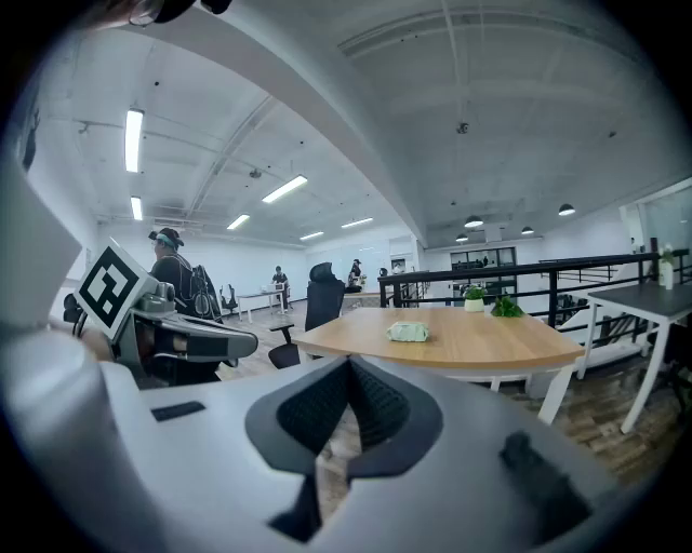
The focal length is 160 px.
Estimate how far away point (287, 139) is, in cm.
242.8
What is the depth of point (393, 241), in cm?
600.1
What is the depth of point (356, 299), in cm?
352.8
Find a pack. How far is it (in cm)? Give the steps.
Location: (409, 333)
Edge pixels: (387, 332), (428, 332)
Apparent span = 428 - 387 = 41 px
True span ≈ 16.9 cm
Distance from the camera = focal length × true span / apparent span = 160 × 16.9 / 41 = 66.0 cm
